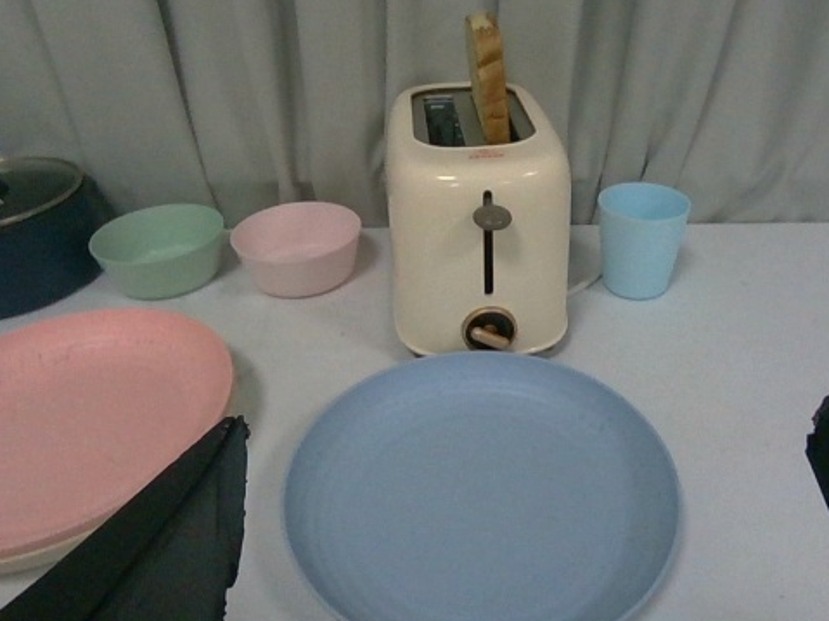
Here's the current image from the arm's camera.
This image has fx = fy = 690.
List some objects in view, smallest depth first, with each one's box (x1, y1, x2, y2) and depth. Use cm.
1. cream toaster: [384, 83, 571, 355], 46.4 cm
2. bread slice: [466, 12, 511, 145], 49.8 cm
3. light blue cup: [599, 182, 691, 299], 55.7 cm
4. pink bowl: [230, 201, 362, 298], 68.7 cm
5. green bowl: [88, 204, 227, 299], 68.8 cm

